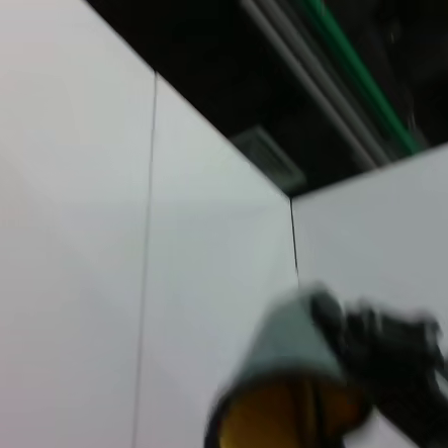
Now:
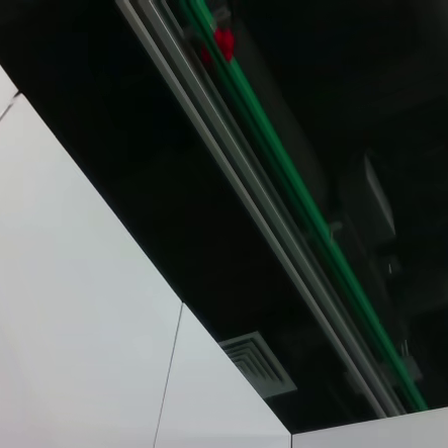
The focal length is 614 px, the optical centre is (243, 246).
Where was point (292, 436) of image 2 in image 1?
[291, 202]
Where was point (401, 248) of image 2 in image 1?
[400, 10]
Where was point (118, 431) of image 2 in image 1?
[108, 201]
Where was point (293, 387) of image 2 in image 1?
[302, 176]
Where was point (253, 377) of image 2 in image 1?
[262, 172]
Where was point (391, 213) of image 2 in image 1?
out of view
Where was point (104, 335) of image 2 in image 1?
[75, 110]
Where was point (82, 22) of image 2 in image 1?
out of view
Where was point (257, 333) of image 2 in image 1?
[259, 126]
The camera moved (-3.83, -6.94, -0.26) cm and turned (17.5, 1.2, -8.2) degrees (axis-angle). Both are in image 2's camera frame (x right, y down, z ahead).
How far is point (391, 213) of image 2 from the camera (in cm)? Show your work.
In image 1: out of view, so can't triangulate
Depth: about 264.6 cm
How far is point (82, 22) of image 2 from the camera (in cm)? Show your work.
In image 1: out of view, so can't triangulate
Depth: about 197.4 cm
